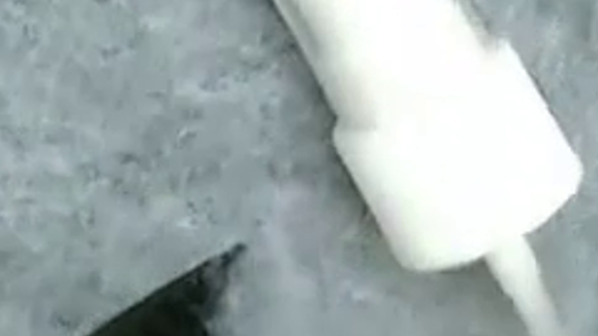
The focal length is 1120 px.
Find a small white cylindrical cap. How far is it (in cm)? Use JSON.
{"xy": [454, 150], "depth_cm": 12.1}
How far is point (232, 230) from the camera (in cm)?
13.3
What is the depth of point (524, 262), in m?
0.128
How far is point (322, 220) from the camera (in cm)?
13.3
